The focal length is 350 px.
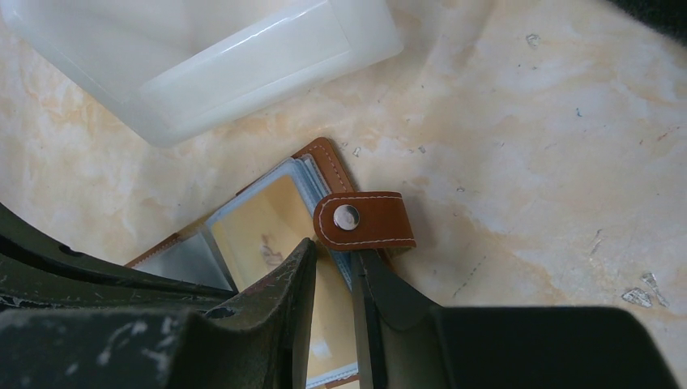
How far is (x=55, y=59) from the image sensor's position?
127 millimetres

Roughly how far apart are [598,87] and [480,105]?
0.04 m

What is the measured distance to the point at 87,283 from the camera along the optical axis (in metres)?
0.13

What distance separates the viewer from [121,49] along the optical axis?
0.473 feet

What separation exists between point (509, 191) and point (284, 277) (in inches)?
3.50

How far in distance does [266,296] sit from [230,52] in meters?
0.09

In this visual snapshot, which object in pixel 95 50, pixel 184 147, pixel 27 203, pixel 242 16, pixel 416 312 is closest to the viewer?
pixel 416 312

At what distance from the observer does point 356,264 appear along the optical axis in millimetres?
127

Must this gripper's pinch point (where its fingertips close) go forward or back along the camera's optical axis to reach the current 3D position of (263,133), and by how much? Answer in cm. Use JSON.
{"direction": "forward", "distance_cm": 2.5}

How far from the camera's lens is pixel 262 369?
0.179 ft

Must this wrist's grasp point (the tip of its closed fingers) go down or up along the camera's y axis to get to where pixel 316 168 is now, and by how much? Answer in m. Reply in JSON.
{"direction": "up", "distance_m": 0.033}

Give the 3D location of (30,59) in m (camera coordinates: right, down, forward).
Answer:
(-0.227, -0.099, 0.251)

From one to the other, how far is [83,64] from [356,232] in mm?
121

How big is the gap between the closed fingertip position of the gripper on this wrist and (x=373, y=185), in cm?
3.1

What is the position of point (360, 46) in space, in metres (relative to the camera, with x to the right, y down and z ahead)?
(0.006, -0.050, 0.117)

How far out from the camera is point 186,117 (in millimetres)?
148

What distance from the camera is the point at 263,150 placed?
0.574 feet

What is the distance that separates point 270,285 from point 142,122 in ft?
0.34

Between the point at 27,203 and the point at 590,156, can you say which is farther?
the point at 27,203

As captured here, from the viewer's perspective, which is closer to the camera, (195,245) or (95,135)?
(195,245)

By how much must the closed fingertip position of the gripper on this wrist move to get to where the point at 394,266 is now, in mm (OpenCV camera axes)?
(26, 9, 2)

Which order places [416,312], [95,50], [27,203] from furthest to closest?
[27,203] → [95,50] → [416,312]

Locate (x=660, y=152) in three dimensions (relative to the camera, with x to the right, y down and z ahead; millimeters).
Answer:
(103, -14, 113)

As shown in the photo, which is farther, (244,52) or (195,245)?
(195,245)

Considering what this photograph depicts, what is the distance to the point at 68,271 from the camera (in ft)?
0.44

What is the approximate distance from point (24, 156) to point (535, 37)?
33.9 centimetres

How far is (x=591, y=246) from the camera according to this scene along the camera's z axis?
12.2cm
